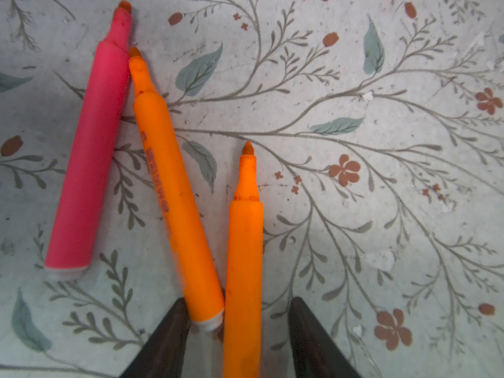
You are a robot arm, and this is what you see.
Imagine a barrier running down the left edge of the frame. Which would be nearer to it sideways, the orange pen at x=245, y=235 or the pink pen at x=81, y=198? The pink pen
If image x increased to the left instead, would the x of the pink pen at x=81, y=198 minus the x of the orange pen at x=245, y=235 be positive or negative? Positive
